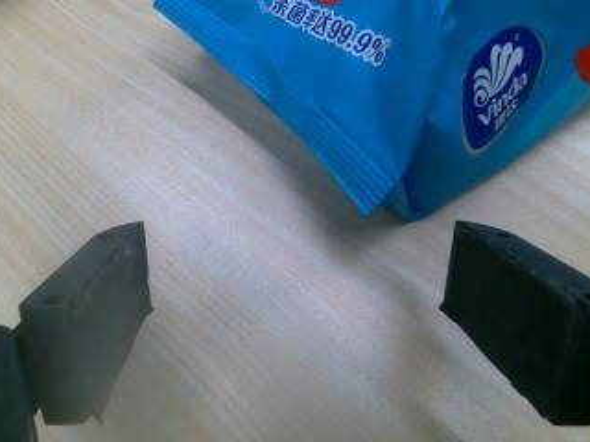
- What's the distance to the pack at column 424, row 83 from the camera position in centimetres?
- 9.3 centimeters
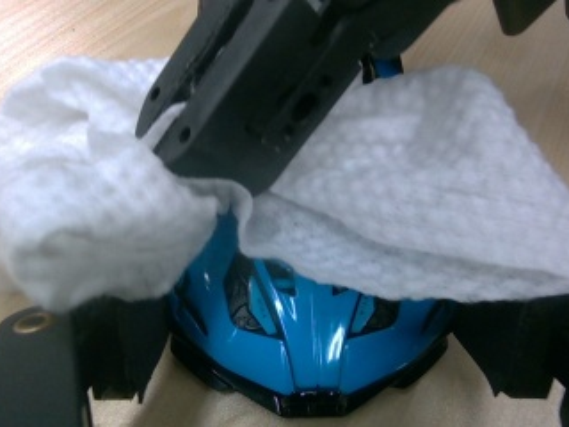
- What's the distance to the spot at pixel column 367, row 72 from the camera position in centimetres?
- 10.7 centimeters
